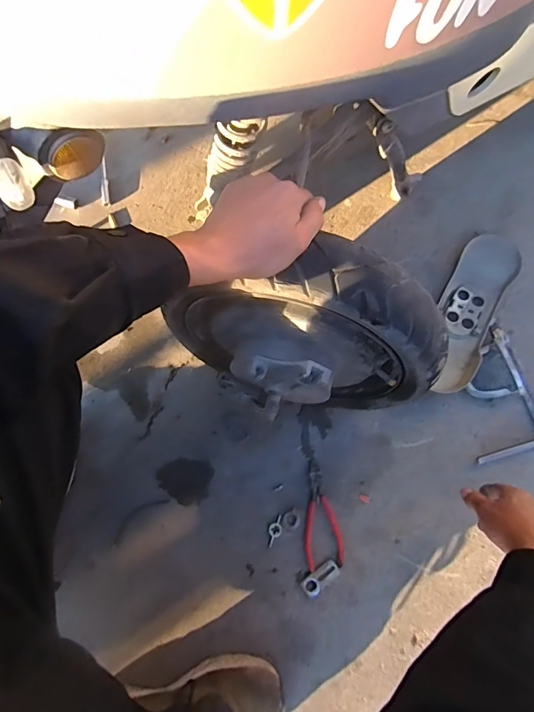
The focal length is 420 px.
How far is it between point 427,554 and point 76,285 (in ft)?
2.02

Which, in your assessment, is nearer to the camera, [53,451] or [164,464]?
[53,451]

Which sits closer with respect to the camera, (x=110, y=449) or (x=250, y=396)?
(x=250, y=396)

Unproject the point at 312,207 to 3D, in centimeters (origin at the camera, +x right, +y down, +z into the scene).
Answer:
(3.9, -13.2, 37.2)

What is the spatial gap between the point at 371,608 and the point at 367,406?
11.37 inches

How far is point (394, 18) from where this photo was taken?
0.28 metres

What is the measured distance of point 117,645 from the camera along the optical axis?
573 mm

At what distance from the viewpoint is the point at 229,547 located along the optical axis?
2.055 ft

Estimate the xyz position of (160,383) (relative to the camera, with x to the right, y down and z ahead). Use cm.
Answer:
(-18.1, 4.5, 68.9)

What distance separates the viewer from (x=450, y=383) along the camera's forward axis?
0.65 metres

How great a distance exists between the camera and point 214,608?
1.982ft

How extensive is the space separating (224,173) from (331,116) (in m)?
0.17

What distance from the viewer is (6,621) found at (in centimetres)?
39.0

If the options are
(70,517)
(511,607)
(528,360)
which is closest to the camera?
(511,607)

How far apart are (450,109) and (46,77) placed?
1.487 feet

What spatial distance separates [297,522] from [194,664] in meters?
0.24

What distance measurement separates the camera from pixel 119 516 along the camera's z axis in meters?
0.63

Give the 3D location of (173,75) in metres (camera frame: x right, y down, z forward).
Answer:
(-0.063, -0.189, 0.273)

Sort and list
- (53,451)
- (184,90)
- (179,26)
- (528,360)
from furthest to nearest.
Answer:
(528,360) → (53,451) → (184,90) → (179,26)

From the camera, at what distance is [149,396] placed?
68.3 centimetres

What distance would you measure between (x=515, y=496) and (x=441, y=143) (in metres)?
0.60

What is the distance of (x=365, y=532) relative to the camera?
639 millimetres

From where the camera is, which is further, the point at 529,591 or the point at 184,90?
the point at 529,591
